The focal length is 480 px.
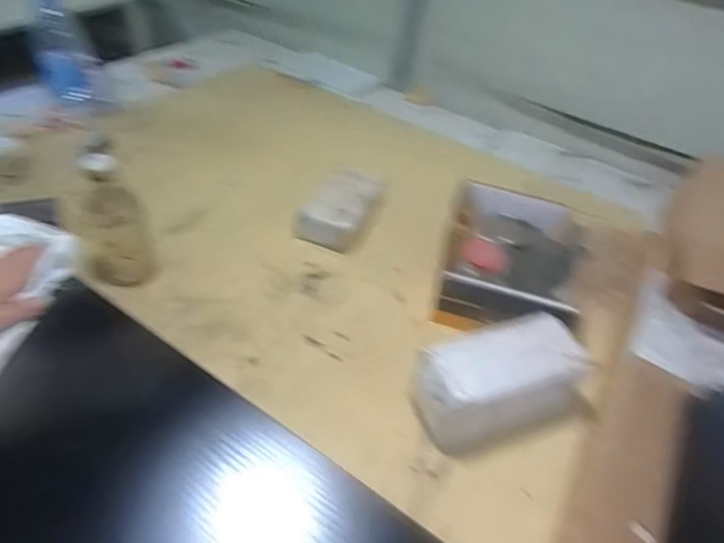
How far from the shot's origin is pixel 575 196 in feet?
3.976

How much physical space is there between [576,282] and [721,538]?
1.387 feet

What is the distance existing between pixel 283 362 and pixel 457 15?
1.137 metres

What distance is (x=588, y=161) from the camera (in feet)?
4.436

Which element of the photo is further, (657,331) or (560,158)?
(560,158)

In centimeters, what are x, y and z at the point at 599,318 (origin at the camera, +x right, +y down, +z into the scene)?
(41.2, 8.1, 83.0)

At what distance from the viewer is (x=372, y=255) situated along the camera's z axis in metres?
0.888

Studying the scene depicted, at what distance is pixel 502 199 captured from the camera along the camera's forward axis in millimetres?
900

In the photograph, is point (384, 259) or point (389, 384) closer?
point (389, 384)

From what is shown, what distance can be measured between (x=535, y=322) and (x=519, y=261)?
0.185 metres

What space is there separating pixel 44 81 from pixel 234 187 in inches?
28.37

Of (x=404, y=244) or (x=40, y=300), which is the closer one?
(x=40, y=300)

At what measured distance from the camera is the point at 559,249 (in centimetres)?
81.8

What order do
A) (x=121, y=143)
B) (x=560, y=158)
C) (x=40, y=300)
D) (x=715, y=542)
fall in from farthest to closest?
(x=560, y=158), (x=121, y=143), (x=715, y=542), (x=40, y=300)

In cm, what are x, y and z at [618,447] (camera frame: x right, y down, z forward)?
(35.7, 24.4, 66.5)

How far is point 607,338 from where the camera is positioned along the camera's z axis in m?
0.802

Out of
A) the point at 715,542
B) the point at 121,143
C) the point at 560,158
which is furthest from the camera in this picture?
the point at 560,158

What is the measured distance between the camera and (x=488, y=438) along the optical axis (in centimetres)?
62.7

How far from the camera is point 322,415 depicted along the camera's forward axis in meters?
0.645

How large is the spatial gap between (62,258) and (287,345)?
12.49 inches

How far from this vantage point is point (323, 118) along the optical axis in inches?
50.94

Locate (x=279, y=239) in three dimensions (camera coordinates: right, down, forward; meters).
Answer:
(-0.153, -0.059, 0.889)

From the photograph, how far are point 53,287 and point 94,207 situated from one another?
0.222 metres
